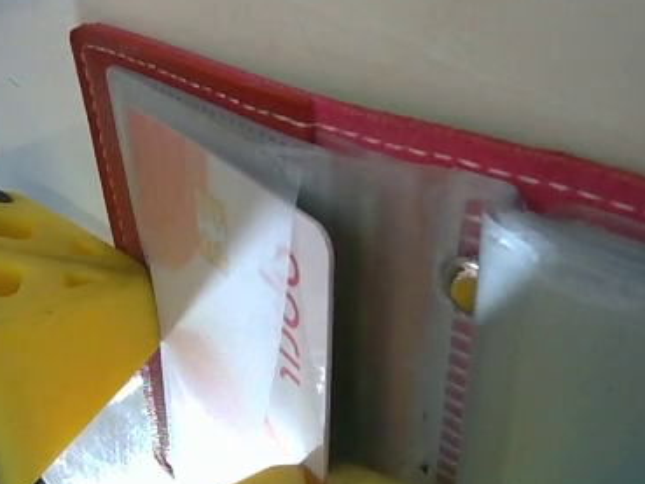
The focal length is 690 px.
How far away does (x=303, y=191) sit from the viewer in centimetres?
8.2

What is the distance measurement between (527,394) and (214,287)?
0.171ft

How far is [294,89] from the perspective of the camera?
0.081 m

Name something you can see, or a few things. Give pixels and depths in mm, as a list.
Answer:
- credit card (285, 334): 90 mm

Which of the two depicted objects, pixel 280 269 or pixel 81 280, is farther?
pixel 81 280

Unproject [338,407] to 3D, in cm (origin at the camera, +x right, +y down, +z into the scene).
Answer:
(0.2, 2.3, 9.6)

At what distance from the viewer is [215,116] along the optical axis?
92mm

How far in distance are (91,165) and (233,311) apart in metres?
0.049

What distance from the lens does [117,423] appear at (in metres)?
0.182

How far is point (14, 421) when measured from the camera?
0.107 metres

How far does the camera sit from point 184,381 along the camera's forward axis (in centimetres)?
13.0

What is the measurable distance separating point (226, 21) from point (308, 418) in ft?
0.171

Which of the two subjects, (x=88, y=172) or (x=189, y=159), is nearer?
(x=189, y=159)

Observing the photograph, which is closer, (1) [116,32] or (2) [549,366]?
(2) [549,366]

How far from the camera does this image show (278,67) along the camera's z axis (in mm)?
83

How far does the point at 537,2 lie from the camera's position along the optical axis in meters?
0.058

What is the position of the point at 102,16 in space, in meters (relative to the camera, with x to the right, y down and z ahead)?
(-0.034, -0.035, 0.106)

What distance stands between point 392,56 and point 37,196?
0.111 metres
